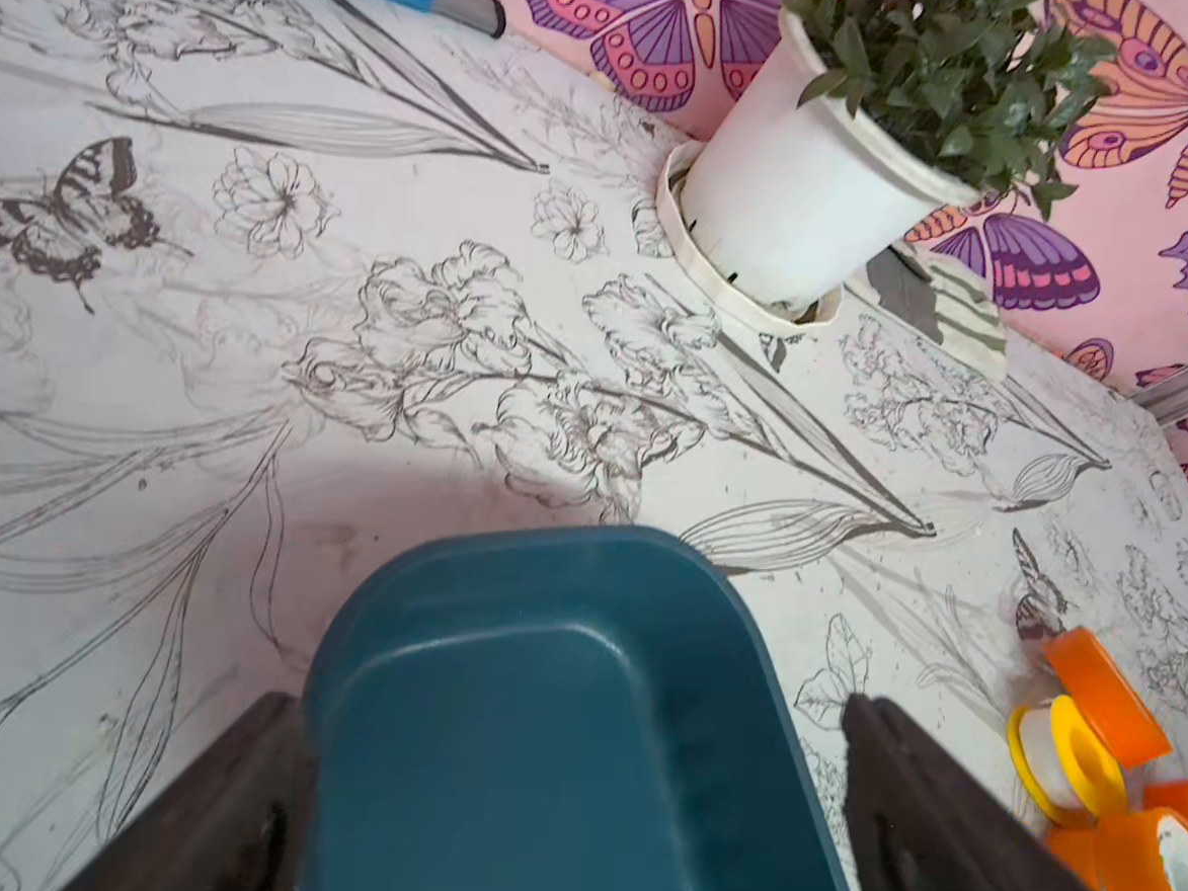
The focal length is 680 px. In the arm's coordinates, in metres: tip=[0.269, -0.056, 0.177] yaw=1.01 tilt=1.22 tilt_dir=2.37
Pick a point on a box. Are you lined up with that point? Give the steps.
Box: pixel (536, 803)
Going straight down, the gripper lands at: (307, 856)
Error right in the picture ≈ 0.074 m
Error up in the picture ≈ 0.017 m
Picture right, in the arm's axes = (cos(yaw), sin(yaw)) = (cos(1.01), sin(1.01)) = (0.532, 0.847)
Picture up, in the arm's axes = (-sin(yaw), cos(yaw)) = (-0.847, 0.532)
Move = error right * picture right + error up * picture up = 0.074 * (0.532, 0.847) + 0.017 * (-0.847, 0.532) = (0.025, 0.072) m
New position = tip + move = (0.269, -0.056) + (0.025, 0.072) = (0.294, 0.016) m
Length of the move = sqrt(0.025^2 + 0.072^2) = 0.076 m
Lined up (within 0.02 m)? 0.076 >= 0.02, so no
